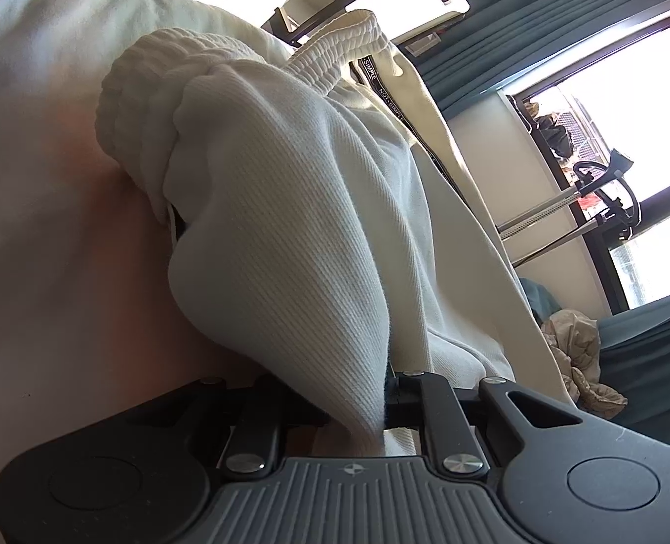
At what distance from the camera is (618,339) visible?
121.3 centimetres

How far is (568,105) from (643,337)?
1.184m

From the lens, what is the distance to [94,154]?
12.1cm

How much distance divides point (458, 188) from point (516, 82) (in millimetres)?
1488

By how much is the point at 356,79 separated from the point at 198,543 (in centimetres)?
34.6

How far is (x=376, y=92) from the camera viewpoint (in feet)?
1.066

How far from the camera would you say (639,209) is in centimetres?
90.4

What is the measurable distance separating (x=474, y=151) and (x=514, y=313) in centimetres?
143.9

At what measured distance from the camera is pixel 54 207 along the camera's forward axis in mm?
102

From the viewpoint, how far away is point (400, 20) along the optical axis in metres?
1.000

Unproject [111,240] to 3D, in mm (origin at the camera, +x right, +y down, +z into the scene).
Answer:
(-84, -11, 120)

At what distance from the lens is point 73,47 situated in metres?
0.109

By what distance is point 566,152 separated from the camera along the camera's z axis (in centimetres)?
153.6

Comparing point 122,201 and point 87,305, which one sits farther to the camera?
point 122,201

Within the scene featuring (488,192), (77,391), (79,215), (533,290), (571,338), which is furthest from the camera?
(488,192)

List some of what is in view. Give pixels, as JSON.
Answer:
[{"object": "pale bed sheet", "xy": [26, 185]}, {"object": "white sweatpants", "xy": [298, 213]}, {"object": "drawstring band", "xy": [342, 46]}, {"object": "gathered elastic waistband", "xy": [139, 86]}]

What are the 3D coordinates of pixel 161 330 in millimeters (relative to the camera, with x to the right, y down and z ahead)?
(-62, 21, 122)

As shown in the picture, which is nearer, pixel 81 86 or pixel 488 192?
pixel 81 86
